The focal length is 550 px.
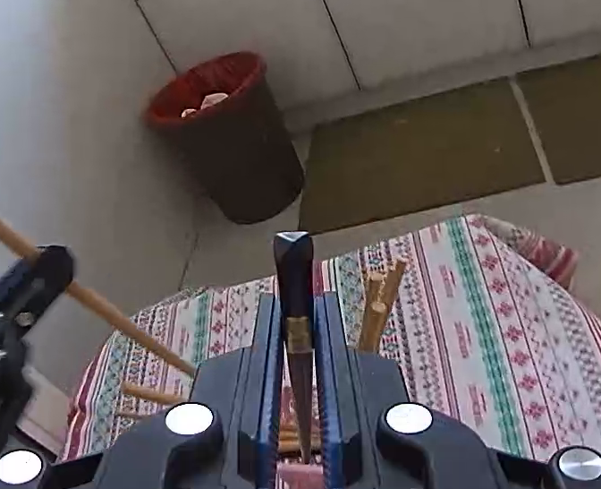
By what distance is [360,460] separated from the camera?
74 millimetres

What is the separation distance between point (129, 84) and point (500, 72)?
82.1 cm

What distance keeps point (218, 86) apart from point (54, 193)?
481 millimetres

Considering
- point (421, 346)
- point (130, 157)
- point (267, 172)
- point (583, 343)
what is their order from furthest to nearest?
point (267, 172), point (130, 157), point (421, 346), point (583, 343)

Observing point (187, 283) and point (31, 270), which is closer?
point (31, 270)

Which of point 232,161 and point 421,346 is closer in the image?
point 421,346

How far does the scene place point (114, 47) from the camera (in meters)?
1.026

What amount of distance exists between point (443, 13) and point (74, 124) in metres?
0.770

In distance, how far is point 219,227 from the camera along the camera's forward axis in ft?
4.005

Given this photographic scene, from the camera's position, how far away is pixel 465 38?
1.096 meters

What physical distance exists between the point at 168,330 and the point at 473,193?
616 mm

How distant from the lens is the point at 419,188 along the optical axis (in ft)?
3.463

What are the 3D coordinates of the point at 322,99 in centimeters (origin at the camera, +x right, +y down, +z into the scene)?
(5.2, -33.7, 126.2)

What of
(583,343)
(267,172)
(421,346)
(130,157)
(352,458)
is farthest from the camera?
(267,172)

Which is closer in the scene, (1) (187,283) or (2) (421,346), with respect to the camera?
(2) (421,346)

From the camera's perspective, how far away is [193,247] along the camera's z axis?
3.955 feet

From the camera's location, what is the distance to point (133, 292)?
3.250 feet

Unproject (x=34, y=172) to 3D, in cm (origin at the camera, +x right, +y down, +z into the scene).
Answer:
(-42.0, -10.5, 79.4)

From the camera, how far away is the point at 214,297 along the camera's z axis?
2.178 ft

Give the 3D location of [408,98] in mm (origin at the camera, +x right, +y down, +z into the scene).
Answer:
(253, -339, 1243)

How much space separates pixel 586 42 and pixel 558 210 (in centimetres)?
47.1

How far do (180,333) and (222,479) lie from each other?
0.597 meters

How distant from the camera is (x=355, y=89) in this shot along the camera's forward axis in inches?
48.54
